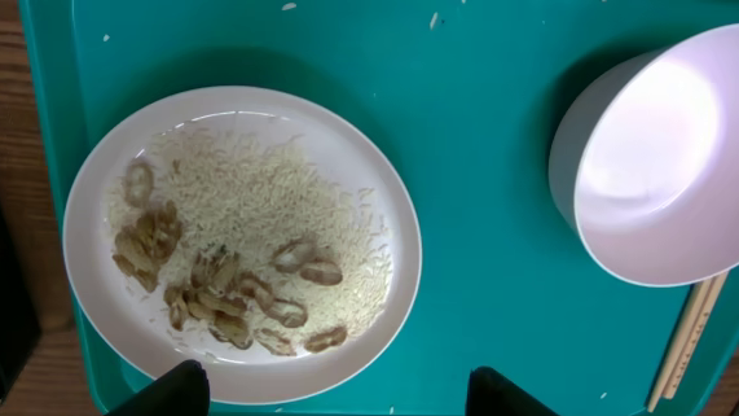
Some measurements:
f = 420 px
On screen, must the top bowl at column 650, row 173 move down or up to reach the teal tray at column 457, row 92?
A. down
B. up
B. up
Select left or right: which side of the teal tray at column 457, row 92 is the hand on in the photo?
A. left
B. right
A. left
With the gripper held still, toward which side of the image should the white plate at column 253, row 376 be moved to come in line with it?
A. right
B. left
A. right
